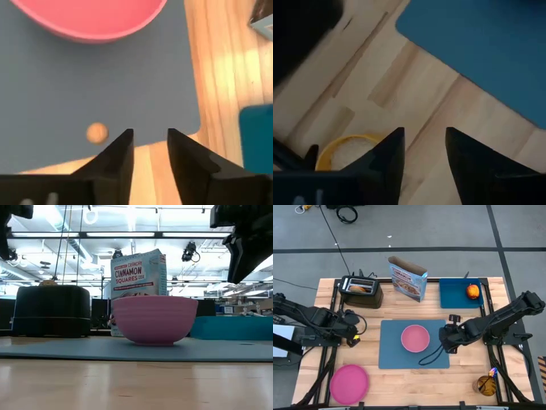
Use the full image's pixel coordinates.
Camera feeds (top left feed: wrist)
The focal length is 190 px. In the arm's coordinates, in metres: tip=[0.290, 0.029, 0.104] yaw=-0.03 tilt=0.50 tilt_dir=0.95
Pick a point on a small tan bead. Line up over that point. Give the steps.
Small tan bead: at (97, 132)
Going straight down, the gripper lands at: (115, 123)
Error right in the picture ≈ -0.022 m
Error up in the picture ≈ -0.010 m
Picture right, in the arm's axes = (cos(yaw), sin(yaw)) = (cos(-0.03), sin(-0.03)) = (1.000, -0.030)
Picture up, in the arm's axes = (-sin(yaw), cos(yaw)) = (0.030, 1.000)
Move = error right × picture right + error up × picture up = -0.022 × (1.000, -0.030) + (-0.010) × (0.030, 1.000) = (-0.022, -0.009) m
Goal = tip + move = (0.290, 0.029) + (-0.022, -0.009) = (0.268, 0.020) m
Length of the move = √((-0.022)² + (-0.009)²) = 0.024 m
Lined up to begin with (within 0.02 m)? 0.024 ≥ 0.02, so no
